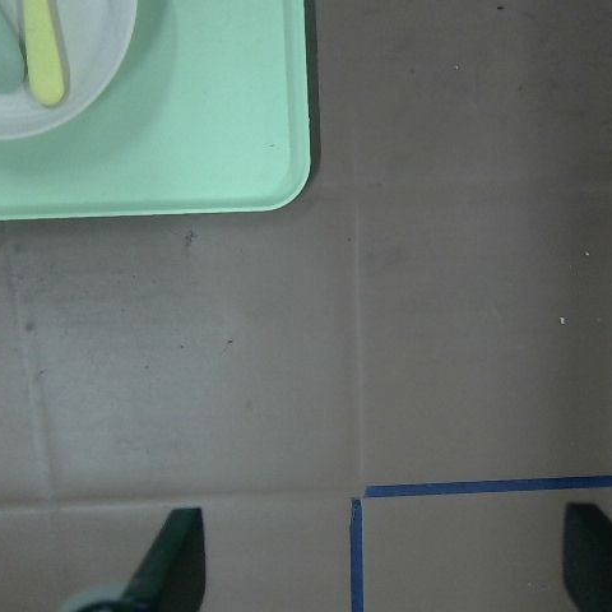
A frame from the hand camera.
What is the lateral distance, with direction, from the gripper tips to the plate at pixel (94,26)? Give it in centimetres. left by 17.4
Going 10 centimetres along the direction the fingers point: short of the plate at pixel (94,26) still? yes
